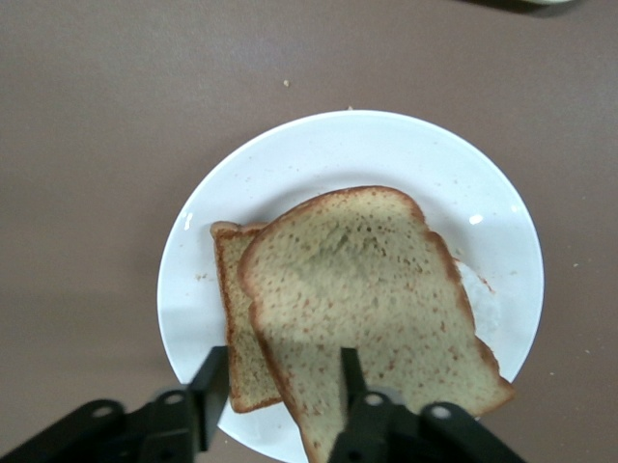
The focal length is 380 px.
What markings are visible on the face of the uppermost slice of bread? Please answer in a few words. Small reddish-brown specks
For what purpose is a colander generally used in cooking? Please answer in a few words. Draining liquid from food
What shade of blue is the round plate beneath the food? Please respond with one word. White
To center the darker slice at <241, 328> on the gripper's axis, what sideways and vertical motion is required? It needs 0.026 m to the left and 0.004 m up.
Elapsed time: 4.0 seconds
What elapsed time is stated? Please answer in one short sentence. The stated elapsed time is 4.0 seconds.
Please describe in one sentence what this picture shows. Two slices of bread lie overlapping on a round plate upon a brown surface, with the black jaws of a gripper visible at the lower edge.
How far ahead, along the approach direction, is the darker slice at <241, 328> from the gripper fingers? Approximately 0.038 m.
